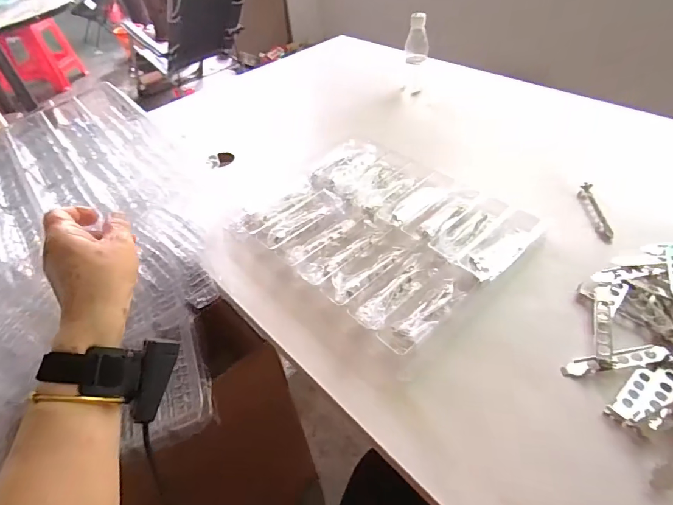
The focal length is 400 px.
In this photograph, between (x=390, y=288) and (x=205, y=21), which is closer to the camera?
(x=390, y=288)

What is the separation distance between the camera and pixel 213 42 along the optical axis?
2049 mm

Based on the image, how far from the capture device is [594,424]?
42.6 cm

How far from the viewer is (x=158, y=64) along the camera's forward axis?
2.261m

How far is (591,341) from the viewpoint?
48.1 centimetres

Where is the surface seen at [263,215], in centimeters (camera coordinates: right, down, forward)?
(-12.3, -6.3, 67.0)

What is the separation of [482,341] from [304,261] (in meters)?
0.265

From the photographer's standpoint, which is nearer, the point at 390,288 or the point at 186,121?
the point at 390,288

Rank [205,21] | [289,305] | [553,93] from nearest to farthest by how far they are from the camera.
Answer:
[289,305] < [553,93] < [205,21]

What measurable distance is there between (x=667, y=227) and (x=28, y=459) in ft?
2.625

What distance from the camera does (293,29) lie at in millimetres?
2404

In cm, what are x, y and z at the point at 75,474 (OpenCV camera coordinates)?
(-18.3, 15.5, 28.4)

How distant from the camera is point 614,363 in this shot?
45.4 centimetres

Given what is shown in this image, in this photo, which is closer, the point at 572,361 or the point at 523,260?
the point at 572,361

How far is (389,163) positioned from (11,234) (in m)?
0.576

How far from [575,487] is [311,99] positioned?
3.076 ft

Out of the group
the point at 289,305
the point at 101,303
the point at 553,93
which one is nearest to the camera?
the point at 101,303

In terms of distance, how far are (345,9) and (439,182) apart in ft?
6.349

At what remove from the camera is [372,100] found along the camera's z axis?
99.6 centimetres

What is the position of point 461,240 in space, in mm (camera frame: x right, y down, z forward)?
(190, -18, 608)

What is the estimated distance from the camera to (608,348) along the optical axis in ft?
1.526

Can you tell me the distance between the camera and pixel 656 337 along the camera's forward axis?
0.478m

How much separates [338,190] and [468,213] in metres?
0.220
